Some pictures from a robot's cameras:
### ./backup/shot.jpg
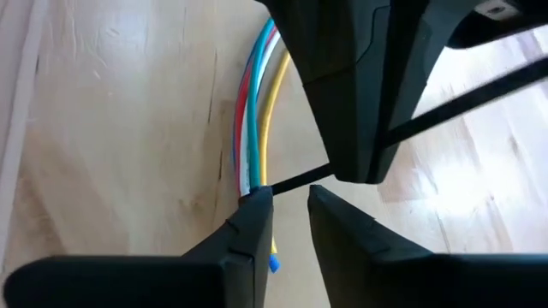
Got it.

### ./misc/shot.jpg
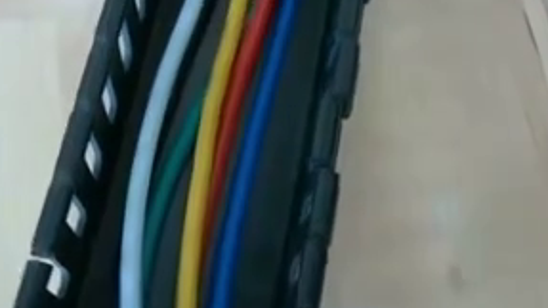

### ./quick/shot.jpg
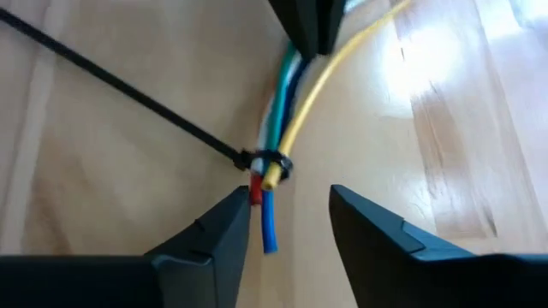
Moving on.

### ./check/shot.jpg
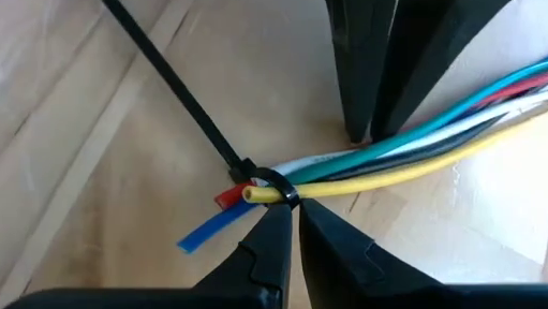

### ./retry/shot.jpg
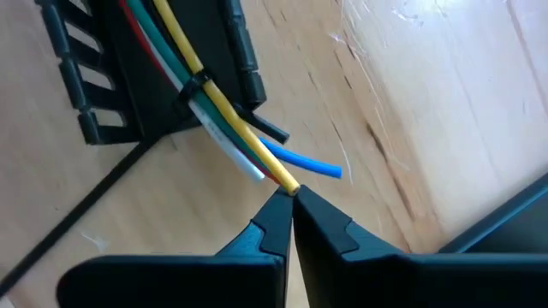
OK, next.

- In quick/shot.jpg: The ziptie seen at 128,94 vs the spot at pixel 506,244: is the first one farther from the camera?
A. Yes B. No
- B
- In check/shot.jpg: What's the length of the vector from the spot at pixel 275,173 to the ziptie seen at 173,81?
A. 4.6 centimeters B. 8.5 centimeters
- A
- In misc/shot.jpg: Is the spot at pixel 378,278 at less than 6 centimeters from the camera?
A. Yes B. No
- B
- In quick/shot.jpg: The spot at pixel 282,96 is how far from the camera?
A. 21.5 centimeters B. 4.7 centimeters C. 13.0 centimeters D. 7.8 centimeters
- C
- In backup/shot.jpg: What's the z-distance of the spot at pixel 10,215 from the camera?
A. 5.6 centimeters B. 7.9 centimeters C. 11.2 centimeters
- C
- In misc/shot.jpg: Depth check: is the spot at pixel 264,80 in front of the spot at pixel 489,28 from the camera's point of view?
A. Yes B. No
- A
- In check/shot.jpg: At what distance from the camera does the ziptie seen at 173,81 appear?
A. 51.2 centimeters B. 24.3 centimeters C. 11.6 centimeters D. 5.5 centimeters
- C
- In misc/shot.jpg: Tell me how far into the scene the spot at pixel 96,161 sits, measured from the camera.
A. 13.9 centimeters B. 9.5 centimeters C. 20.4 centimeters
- A
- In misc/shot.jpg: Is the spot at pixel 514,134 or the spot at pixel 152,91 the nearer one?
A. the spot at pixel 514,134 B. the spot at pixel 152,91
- B
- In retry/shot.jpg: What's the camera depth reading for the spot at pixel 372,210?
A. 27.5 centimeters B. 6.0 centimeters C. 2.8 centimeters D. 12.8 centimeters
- D
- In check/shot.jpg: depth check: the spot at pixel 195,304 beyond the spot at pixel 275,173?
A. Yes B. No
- B
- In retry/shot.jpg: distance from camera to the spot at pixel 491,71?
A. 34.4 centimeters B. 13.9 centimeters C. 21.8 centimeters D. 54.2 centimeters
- B
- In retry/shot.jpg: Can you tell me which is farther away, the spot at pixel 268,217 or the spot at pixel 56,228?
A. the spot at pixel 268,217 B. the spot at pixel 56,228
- B
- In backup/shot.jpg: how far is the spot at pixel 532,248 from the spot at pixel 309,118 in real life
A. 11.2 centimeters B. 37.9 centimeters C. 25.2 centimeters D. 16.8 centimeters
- D
